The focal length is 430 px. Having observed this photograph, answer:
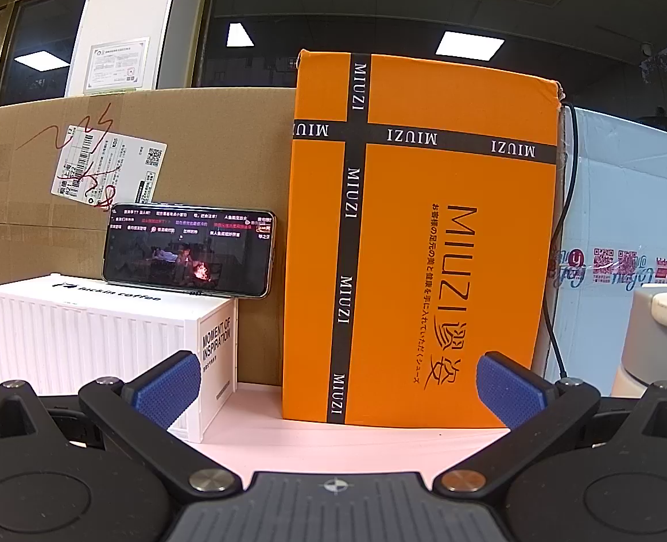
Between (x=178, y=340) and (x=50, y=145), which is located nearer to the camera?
(x=178, y=340)

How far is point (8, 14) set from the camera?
6.289ft

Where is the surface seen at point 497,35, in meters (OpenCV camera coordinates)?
(1.356, -1.922, 2.975)

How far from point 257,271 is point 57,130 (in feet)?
0.930

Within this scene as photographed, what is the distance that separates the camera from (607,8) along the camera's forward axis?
2.157 meters

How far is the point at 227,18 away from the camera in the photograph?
235.9cm

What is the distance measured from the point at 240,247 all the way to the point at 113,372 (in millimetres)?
150

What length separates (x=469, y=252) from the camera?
1.025ft

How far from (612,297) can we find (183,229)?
15.58 inches

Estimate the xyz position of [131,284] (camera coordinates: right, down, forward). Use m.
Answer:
(-0.187, 0.014, 0.368)

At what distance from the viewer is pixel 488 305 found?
0.319m

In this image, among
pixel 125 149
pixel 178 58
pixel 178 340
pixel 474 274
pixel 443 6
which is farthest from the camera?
pixel 443 6

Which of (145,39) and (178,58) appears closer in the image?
(145,39)

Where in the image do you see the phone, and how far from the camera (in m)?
(188, 251), 0.367 m

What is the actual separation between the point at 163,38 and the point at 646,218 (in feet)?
6.139

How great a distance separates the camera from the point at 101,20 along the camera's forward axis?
60.46 inches

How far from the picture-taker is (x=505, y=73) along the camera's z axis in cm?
28.6

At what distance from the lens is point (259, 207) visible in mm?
380
